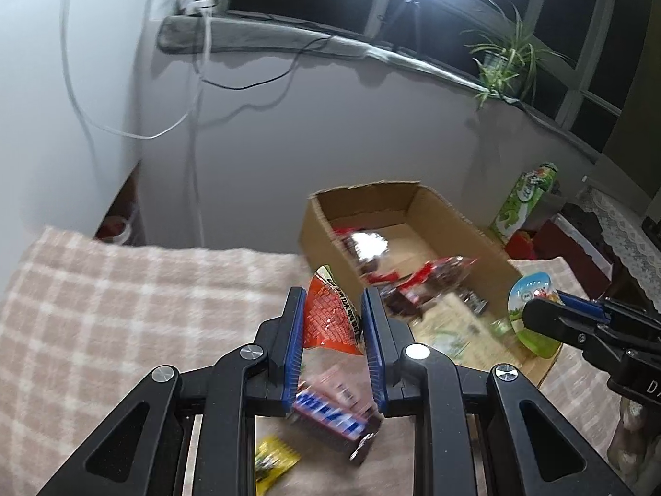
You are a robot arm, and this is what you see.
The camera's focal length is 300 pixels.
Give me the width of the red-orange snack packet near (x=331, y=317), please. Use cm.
Roughly 1.9 centimetres.
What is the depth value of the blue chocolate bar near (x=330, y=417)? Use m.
Roughly 0.163 metres.
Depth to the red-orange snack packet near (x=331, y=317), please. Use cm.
Roughly 10.6 centimetres.
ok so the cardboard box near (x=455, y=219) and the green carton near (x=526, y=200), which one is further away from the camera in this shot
The green carton.
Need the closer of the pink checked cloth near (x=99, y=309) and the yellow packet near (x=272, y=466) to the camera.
The yellow packet.
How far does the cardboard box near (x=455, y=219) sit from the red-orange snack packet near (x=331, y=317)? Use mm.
Roughly 272 millimetres.
